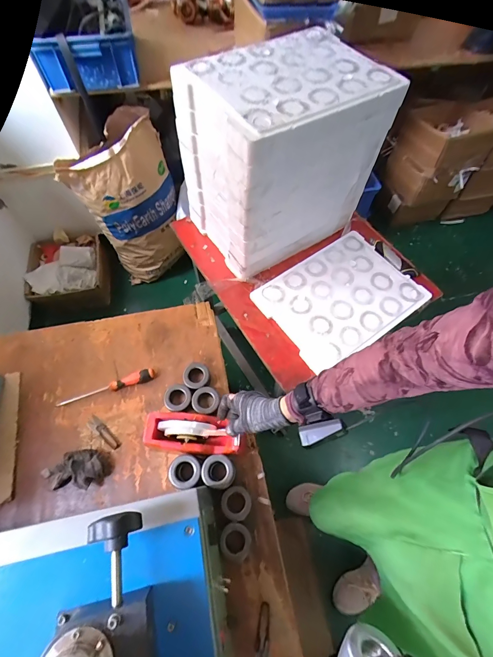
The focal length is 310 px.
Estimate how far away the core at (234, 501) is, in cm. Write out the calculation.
Edge pixels: (236, 485), (236, 522)
Actual size ≈ 7.3 cm
Size in the image = 522 − 485 = 37 px
Distance = focal length × actual size / size in the image = 310 × 7.3 / 37 = 61.2 cm
